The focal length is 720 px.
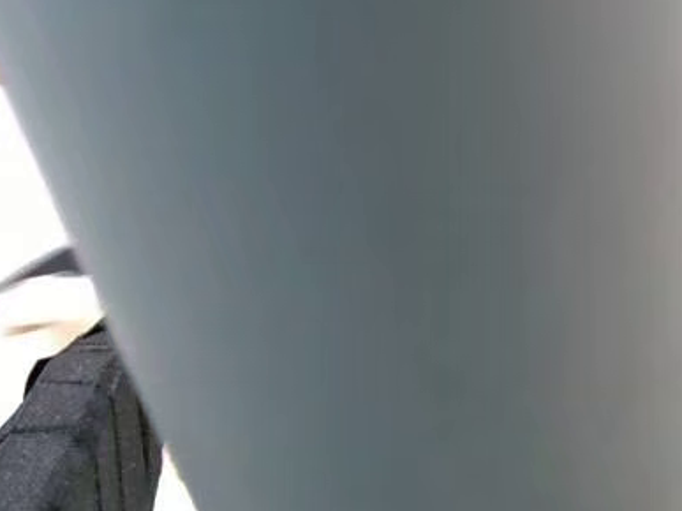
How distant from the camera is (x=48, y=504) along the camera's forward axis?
0.197 feet

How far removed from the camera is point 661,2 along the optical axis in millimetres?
42

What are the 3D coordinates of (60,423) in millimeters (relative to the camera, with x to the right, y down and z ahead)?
(-27, 16, 68)

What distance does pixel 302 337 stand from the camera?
50 mm

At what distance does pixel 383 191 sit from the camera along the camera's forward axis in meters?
0.043

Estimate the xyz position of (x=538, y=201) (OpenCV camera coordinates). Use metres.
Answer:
(0.012, -0.003, 0.043)

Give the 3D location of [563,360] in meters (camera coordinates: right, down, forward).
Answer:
(0.014, 0.007, 0.047)

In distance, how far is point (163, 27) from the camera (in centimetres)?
4.4

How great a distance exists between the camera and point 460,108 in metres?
0.040

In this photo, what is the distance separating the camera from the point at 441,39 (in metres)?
0.039

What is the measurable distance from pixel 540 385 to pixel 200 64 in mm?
30

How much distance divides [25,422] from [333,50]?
0.051 meters

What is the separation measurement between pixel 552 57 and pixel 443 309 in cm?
1.7

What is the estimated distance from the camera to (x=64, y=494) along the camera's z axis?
62mm

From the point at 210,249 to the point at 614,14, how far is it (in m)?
0.029

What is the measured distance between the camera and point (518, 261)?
0.145 feet
